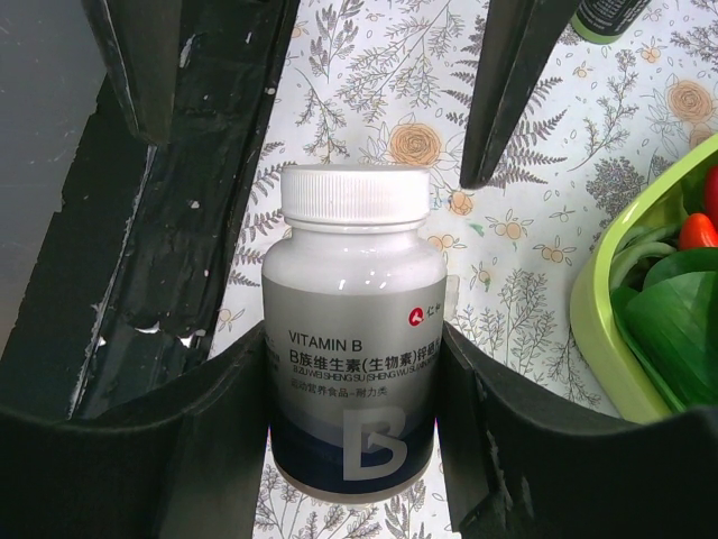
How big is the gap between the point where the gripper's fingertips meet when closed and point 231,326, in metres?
0.172

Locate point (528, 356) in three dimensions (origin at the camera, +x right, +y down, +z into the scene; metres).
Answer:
(0.118, 0.057, 0.305)

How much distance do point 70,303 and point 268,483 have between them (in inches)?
7.06

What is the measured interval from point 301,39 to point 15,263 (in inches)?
10.59

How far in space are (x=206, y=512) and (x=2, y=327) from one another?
297mm

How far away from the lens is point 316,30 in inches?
14.08

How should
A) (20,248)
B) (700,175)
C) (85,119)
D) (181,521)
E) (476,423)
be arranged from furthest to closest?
(85,119) → (20,248) → (700,175) → (476,423) → (181,521)

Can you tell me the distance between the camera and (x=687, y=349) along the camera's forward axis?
207 mm

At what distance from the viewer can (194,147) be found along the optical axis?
0.331 meters

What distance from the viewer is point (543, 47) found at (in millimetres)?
96

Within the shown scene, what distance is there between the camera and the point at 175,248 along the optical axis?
31.2 cm

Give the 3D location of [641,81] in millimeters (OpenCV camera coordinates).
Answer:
(236, -161, 364)

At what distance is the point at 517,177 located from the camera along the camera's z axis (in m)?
0.337

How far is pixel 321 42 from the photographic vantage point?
1.167 ft

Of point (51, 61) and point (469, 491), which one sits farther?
point (51, 61)

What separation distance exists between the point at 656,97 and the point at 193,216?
384mm

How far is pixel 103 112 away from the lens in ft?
1.084

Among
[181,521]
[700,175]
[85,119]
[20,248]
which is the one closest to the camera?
[181,521]

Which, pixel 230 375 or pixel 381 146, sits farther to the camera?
pixel 381 146

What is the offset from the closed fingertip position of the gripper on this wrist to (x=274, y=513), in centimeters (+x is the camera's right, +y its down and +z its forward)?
(-5.2, 13.0, 12.4)

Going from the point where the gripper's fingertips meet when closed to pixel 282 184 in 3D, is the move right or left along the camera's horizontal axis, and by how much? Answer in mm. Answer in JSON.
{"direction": "left", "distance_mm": 18}

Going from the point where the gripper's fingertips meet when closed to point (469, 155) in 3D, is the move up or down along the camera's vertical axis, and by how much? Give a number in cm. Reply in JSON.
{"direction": "up", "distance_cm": 5.1}

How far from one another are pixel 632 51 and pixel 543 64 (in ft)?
1.186

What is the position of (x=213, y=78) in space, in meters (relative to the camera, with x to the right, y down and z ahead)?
(-0.115, -0.155, 0.346)

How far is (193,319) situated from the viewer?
302 millimetres

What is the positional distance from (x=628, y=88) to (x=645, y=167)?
0.073 meters

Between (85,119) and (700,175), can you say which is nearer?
(700,175)
